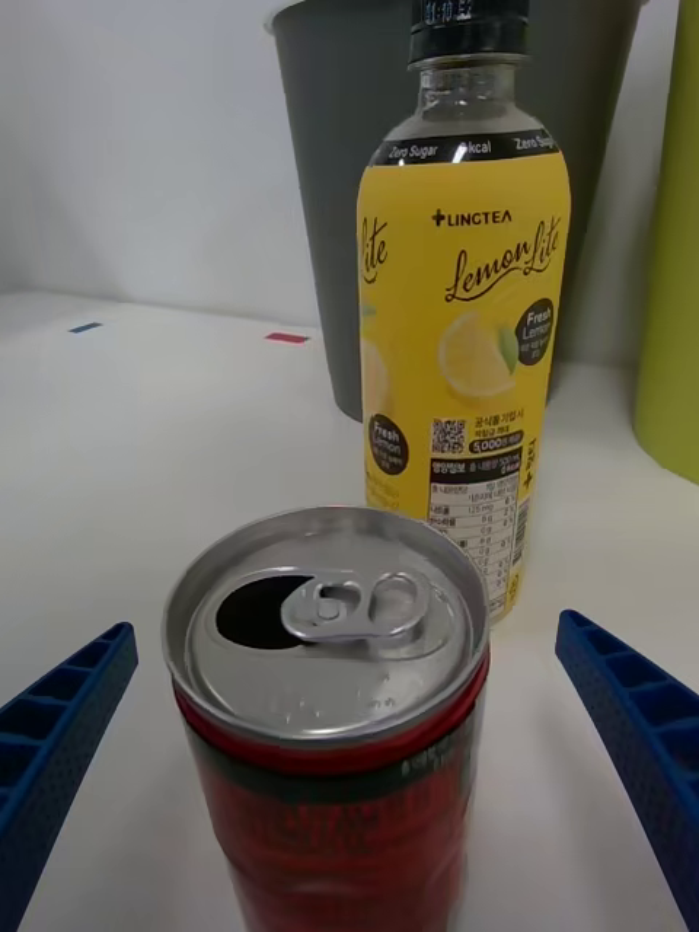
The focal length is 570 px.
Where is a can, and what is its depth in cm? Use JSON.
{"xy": [331, 709], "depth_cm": 7.6}
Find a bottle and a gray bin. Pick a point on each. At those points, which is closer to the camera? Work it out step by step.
Bottle: pixel (462, 235), depth ≈ 14.6 cm
Gray bin: pixel (342, 79), depth ≈ 26.4 cm
Depths: 14.6 < 26.4
Answer: bottle
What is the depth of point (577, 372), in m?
0.445
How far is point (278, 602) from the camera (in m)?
0.096
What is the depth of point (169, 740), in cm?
18.8
